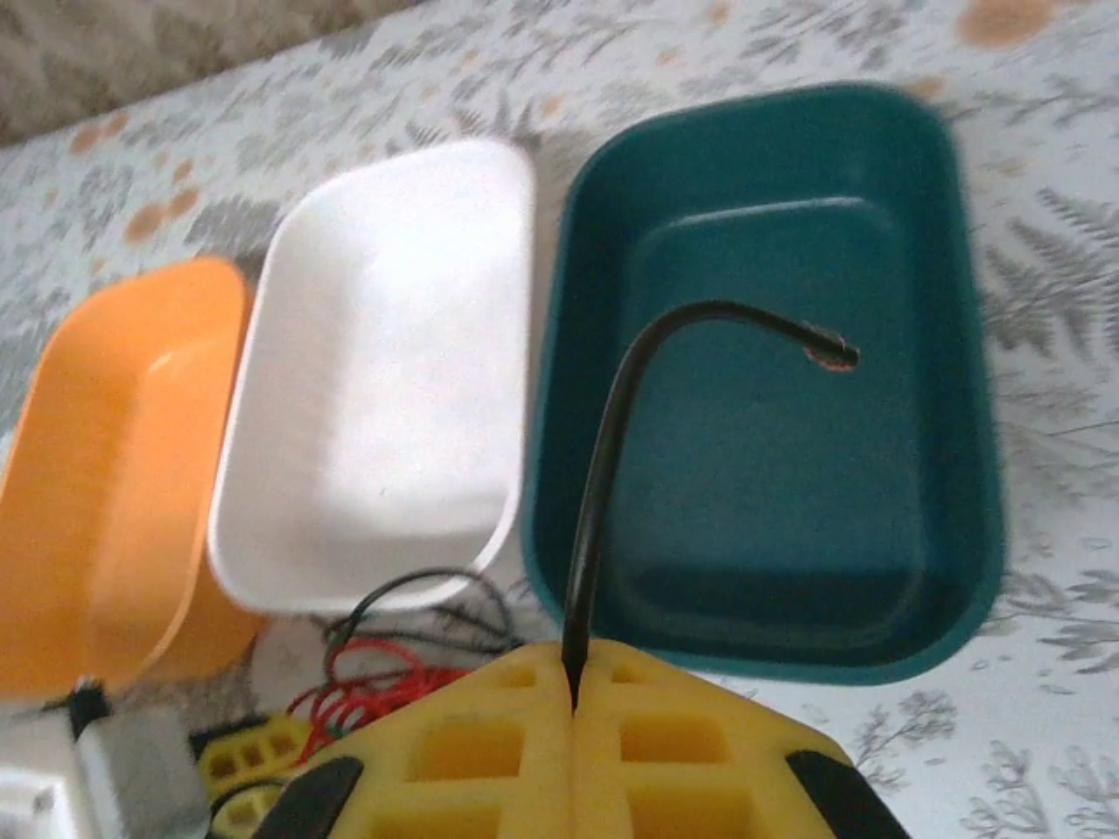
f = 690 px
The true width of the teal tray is 16.3 centimeters.
